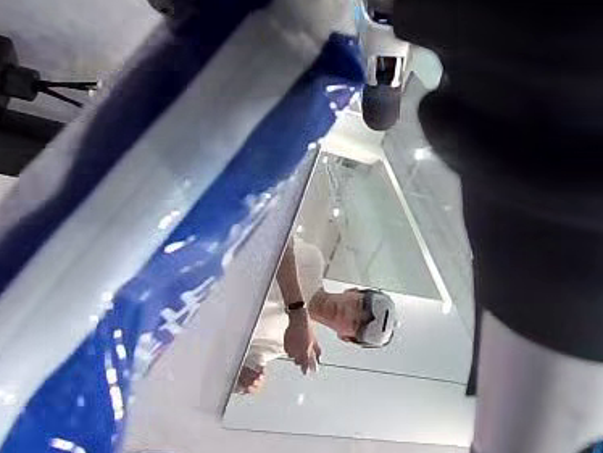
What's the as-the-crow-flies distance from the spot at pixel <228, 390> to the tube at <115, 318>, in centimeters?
Estimated: 77.8cm.
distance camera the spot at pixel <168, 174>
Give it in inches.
I'd estimate 3.1in.
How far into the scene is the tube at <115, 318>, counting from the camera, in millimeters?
Roughly 81mm.
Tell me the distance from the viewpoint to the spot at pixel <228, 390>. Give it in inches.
Its depth is about 32.1in.
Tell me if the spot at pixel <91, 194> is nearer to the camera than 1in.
nope
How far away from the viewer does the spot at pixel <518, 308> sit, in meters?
Roughly 0.062m from the viewpoint.
